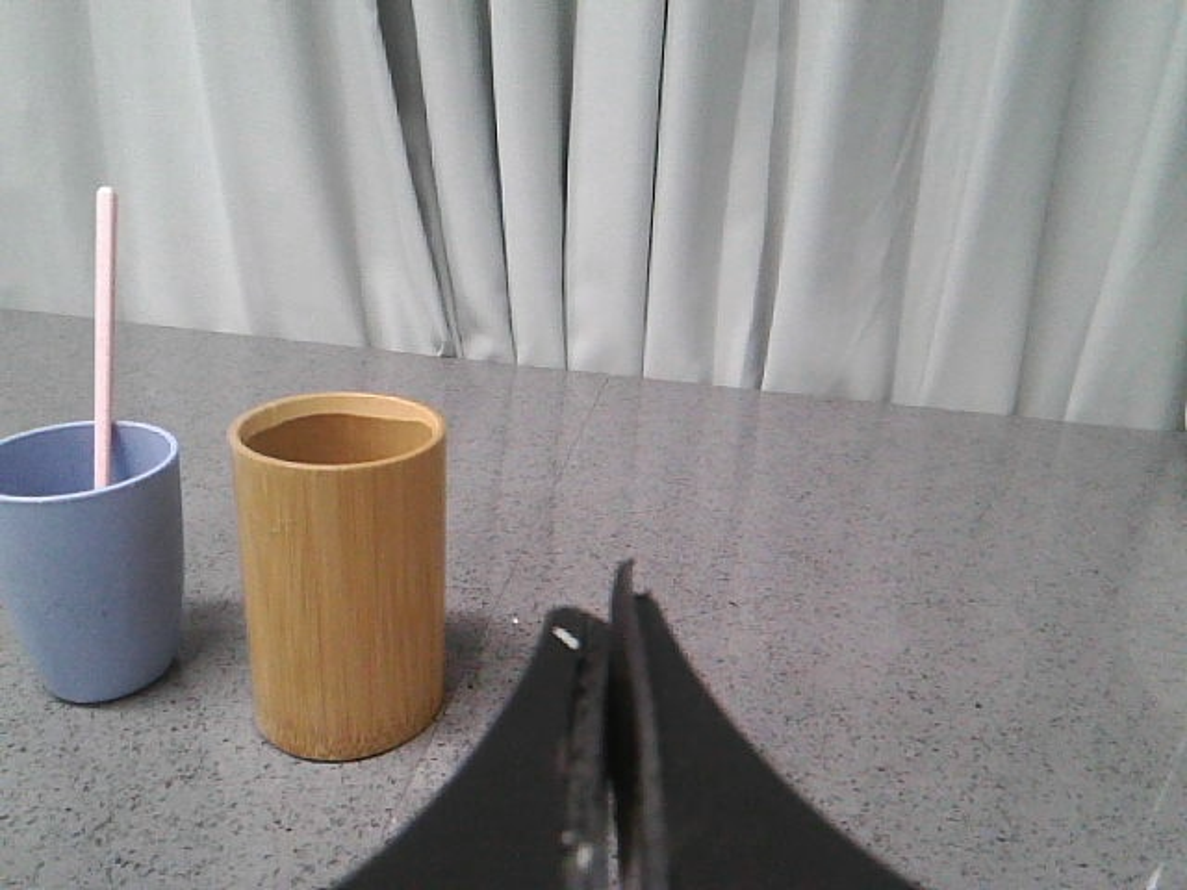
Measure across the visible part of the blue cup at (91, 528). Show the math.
Real size ≈ 12.1 cm
Opposite edges: (91, 423), (91, 701)
Apparent size = 701 - 423 = 278 px
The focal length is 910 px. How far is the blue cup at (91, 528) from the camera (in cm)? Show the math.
Depth = focal length * real size / apparent size = 910 * 12.1 / 278 = 39.6 cm
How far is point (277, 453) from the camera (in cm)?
38.0
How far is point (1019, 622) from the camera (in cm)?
49.4
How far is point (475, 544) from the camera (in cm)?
54.1
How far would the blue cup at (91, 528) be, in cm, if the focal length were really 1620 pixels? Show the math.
Depth = focal length * real size / apparent size = 1620 * 12.1 / 278 = 70.5 cm
